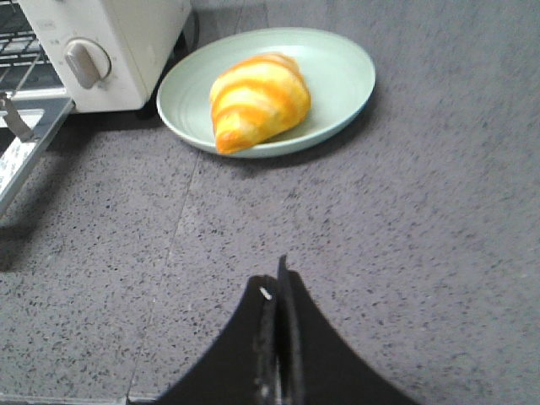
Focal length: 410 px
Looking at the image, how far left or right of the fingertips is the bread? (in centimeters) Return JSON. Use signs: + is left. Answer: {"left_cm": 1.1}
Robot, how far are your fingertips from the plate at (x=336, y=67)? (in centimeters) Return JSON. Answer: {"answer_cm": 33.1}
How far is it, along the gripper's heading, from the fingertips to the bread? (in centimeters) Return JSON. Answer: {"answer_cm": 21.4}
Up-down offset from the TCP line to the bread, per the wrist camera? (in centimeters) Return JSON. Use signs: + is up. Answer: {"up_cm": 2.9}
